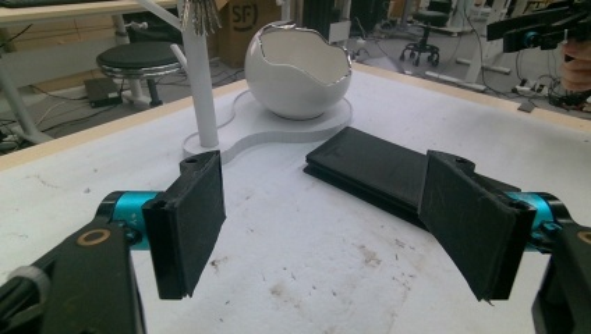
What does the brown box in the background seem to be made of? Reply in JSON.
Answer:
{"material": "cardboard"}
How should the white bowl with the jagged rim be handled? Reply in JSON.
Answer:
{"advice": "Grip it gently and keep it steady, as it may be fragile"}
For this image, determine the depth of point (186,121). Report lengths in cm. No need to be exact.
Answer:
40
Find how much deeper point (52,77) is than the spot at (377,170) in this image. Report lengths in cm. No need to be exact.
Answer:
117
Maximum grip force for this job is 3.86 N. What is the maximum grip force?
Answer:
3.86 N
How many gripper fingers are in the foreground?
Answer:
Two
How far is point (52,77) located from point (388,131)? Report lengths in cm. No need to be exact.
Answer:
174
